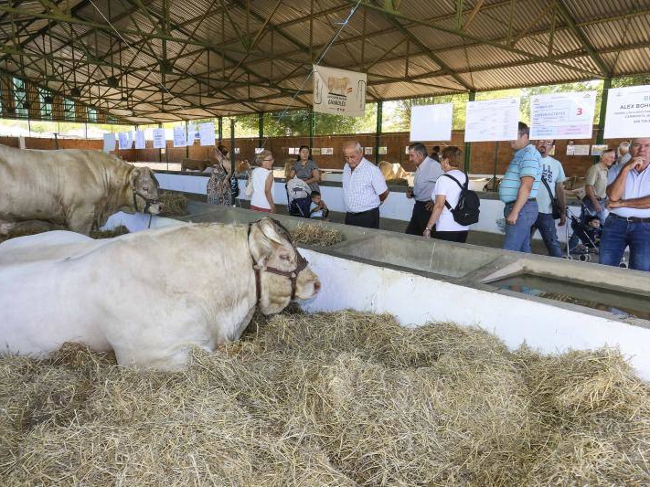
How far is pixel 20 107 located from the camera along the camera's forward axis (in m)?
27.4

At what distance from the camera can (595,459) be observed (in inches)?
74.5

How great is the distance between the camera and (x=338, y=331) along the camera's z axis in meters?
3.14

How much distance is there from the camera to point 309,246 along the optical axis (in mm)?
4373

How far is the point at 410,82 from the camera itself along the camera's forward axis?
53.0ft

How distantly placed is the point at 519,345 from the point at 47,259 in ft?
9.63

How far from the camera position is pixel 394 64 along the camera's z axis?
15.9 m

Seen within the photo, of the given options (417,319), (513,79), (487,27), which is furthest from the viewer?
(513,79)

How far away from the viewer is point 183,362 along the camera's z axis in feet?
8.28

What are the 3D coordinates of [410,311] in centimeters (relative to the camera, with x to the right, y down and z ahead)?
(63, 50, 351)

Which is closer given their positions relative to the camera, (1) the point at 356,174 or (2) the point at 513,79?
(1) the point at 356,174

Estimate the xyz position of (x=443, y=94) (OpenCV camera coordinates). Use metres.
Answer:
(4.24, -5.33, 17.05)

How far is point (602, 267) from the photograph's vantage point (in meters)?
3.64

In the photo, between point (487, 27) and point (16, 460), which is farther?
point (487, 27)

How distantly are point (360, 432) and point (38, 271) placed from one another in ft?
6.68

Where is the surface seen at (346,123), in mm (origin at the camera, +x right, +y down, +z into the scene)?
(1489, -8234, 32587)

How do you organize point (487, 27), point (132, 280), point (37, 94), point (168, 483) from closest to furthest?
point (168, 483) → point (132, 280) → point (487, 27) → point (37, 94)

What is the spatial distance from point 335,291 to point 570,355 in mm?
1871

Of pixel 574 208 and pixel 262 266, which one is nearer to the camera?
pixel 262 266

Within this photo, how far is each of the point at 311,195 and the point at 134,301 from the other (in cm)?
502

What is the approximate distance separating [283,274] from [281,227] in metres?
0.30

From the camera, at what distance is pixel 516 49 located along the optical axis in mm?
11907

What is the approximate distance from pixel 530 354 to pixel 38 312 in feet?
9.39
